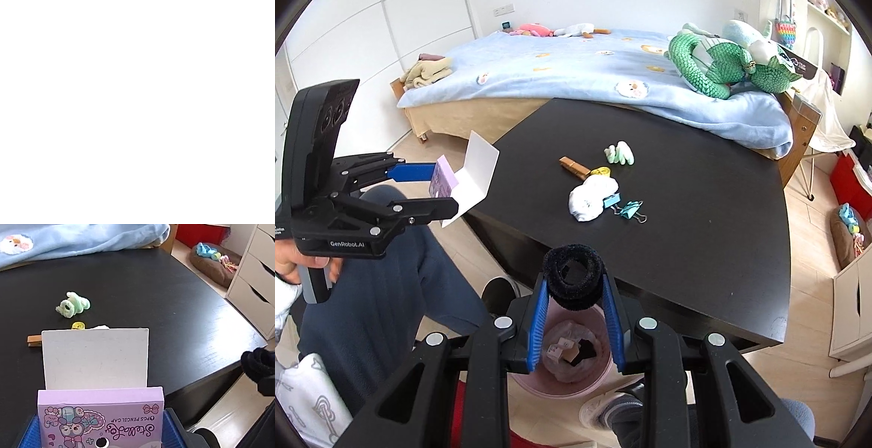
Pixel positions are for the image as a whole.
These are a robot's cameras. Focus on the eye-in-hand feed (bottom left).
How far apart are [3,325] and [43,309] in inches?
2.87

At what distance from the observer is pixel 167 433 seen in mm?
104

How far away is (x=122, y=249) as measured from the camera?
1.895ft

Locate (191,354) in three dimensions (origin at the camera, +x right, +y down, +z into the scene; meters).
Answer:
(0.084, 0.028, 0.349)

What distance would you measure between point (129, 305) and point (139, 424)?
0.312m

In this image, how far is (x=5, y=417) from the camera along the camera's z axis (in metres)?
0.221

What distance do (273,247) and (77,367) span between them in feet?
3.722

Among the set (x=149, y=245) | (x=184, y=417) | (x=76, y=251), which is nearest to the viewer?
(x=76, y=251)

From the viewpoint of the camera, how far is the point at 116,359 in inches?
5.27

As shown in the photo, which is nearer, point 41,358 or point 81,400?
point 81,400

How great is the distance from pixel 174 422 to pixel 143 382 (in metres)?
0.040

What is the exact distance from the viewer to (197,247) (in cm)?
146.3

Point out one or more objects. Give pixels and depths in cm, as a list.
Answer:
- pencil cap box (100, 428): 10.6 cm

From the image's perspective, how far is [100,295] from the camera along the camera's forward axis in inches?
16.32

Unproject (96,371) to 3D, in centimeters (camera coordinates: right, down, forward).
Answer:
(-2.3, 2.1, 13.1)

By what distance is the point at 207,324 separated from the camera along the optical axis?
1.358 ft

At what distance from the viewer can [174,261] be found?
0.578 m

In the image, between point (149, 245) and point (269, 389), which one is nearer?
point (269, 389)
